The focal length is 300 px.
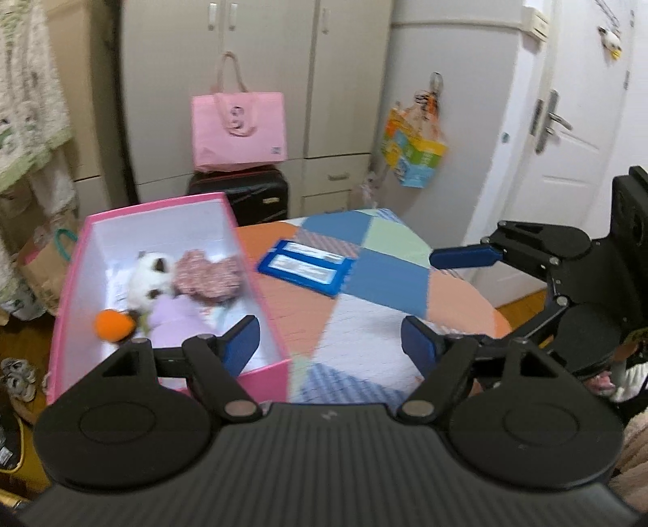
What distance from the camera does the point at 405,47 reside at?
1039 mm

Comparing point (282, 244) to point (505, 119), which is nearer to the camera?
point (282, 244)

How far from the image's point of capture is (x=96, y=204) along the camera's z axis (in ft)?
3.302

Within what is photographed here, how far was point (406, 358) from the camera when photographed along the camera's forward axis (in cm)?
34.9

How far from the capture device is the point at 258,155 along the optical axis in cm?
98.3

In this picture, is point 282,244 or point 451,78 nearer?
point 282,244

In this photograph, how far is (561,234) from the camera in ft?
0.589

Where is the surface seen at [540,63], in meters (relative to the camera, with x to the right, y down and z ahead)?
(0.648, -0.566, 0.609)

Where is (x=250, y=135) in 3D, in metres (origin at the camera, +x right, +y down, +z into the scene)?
(-0.260, -0.390, 0.958)

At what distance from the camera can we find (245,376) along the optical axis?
0.195 meters

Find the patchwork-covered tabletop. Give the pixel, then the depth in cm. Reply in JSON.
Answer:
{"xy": [377, 341], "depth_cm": 36.9}

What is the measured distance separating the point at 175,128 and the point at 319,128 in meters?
0.586

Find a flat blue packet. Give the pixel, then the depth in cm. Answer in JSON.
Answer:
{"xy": [306, 272], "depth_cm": 43.2}

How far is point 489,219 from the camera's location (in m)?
0.942

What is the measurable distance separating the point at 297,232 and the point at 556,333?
46.2cm

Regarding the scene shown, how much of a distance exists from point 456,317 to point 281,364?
1.000 feet

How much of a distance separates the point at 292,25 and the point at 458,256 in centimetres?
108.7

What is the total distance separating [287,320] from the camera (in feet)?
1.257

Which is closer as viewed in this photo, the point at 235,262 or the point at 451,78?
the point at 235,262
